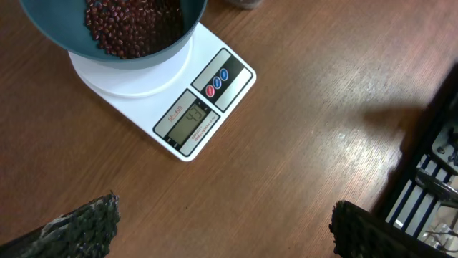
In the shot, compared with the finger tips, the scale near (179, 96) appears higher.
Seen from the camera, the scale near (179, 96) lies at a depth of 289 millimeters.
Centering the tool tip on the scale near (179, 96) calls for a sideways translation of 62 millimeters left.
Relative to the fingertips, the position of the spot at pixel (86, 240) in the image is lower.
